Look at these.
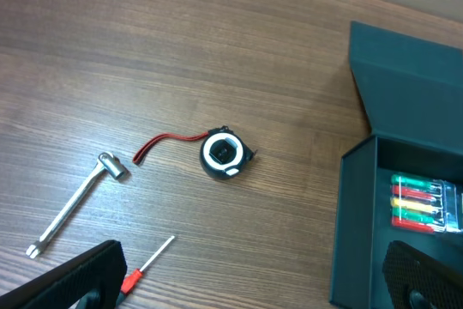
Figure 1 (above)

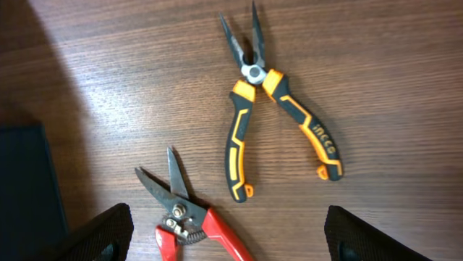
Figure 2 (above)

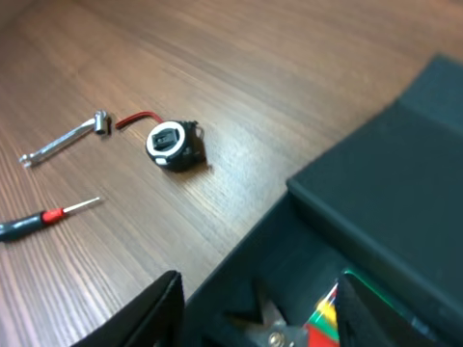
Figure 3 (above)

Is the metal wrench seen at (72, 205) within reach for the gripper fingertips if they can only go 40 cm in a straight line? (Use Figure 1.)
Yes.
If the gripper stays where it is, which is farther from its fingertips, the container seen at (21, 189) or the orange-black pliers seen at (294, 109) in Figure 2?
The container.
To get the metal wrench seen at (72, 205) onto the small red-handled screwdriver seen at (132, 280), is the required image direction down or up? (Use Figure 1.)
Down.
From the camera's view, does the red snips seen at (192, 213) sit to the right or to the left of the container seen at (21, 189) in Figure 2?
Right.
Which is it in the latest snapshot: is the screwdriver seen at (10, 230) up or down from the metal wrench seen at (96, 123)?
Down.
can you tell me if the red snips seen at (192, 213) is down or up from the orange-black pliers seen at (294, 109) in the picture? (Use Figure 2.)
Down.
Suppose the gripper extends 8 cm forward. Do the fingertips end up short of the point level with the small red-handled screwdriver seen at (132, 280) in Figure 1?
Yes.
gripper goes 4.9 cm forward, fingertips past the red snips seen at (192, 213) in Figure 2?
No.
